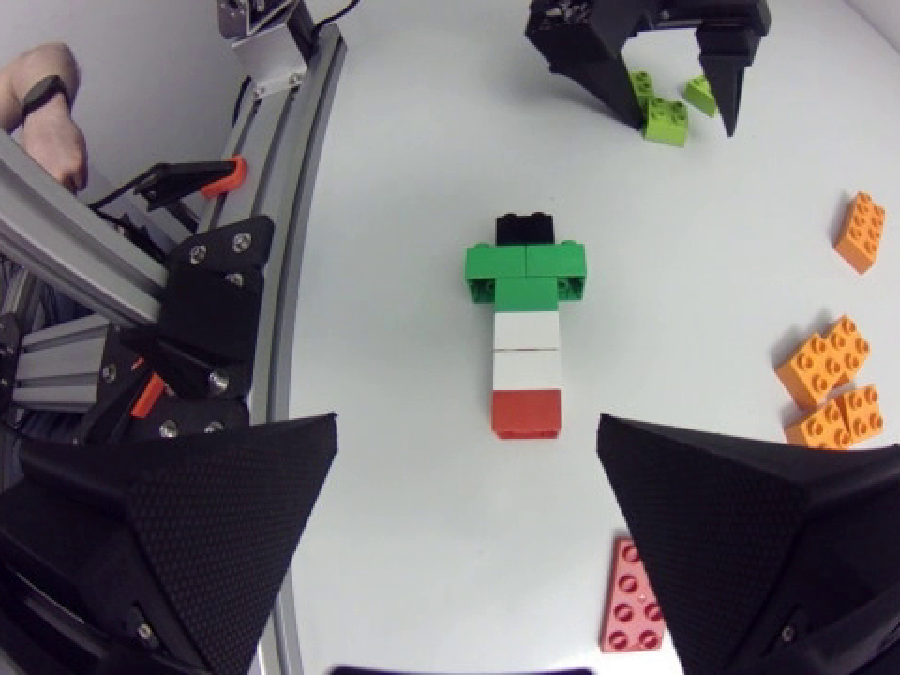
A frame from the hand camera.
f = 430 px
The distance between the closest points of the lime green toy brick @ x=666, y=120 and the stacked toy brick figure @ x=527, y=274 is 121 millimeters.
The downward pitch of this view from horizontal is 67°.
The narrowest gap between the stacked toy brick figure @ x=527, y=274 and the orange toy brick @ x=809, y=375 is 121 millimeters.
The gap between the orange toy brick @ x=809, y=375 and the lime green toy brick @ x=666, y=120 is 165 millimeters.
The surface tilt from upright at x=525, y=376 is 89°.
